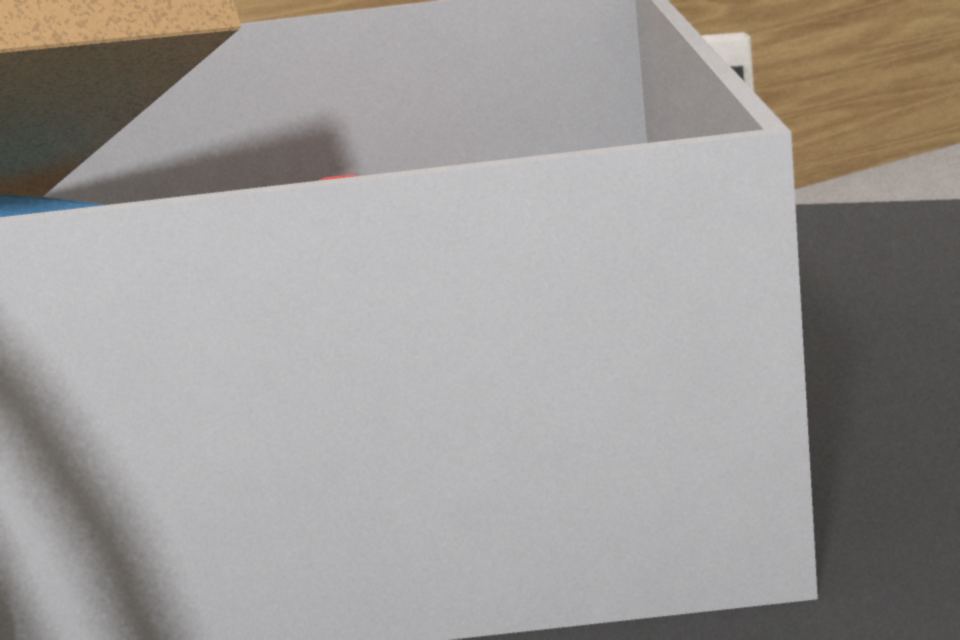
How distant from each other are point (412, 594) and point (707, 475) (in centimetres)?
7.9

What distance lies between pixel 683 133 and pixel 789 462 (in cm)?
17.2

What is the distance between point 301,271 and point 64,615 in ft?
0.356

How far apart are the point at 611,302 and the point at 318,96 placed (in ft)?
1.011

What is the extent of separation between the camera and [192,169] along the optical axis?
0.690 metres

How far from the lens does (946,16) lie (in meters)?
4.525

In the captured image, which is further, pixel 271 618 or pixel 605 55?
pixel 605 55

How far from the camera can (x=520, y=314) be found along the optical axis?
1.319 ft

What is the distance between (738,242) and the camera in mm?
397

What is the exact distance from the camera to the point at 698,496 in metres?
0.417

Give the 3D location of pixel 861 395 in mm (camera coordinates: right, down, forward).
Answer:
(124, 25, 552)

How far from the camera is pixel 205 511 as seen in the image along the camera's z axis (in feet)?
1.365

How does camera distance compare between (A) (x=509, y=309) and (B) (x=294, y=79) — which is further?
(B) (x=294, y=79)

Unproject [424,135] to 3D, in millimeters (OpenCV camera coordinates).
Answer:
(-22, -75, 687)

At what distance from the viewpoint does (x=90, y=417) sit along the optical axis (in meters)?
0.408

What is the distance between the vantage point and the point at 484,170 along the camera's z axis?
39.1cm

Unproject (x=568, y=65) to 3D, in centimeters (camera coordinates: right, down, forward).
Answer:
(3.5, -10.2, 68.0)

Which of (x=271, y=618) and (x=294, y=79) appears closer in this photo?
(x=271, y=618)

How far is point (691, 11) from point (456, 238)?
3805mm

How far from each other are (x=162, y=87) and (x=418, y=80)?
157 millimetres

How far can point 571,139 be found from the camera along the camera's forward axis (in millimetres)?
689
